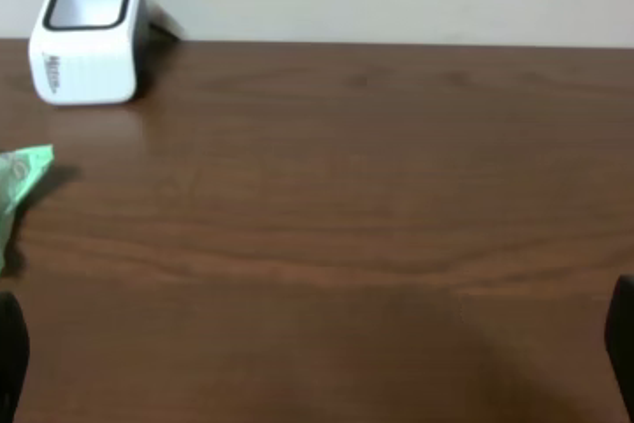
Question: gripper too close to the white barcode scanner. which way should it move sideways, left or right?
Answer: Right

Question: Would going 20 cm forward leave the gripper's fingertips short of the white barcode scanner? Return a boolean.
Answer: True

